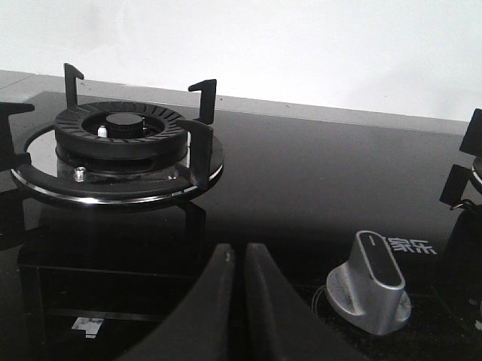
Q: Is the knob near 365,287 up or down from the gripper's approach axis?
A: Down
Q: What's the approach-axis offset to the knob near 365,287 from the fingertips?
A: Roughly 5.1 cm
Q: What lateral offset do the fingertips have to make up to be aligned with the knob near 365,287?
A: 6.1 cm to the right
